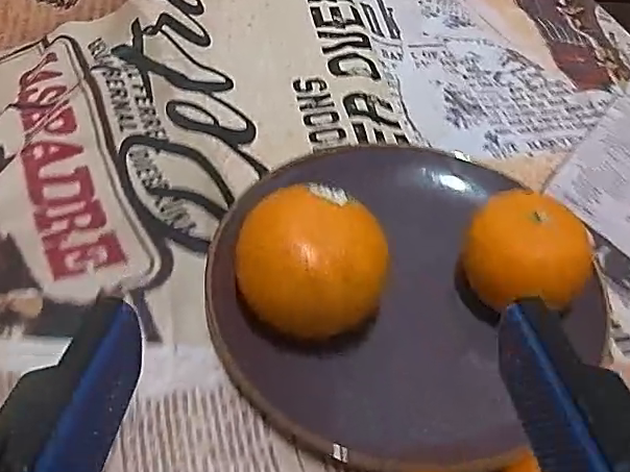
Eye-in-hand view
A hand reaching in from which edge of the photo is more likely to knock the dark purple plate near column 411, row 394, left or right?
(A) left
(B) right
(B) right
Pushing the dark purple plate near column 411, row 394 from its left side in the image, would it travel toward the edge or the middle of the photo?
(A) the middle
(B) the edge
(B) the edge
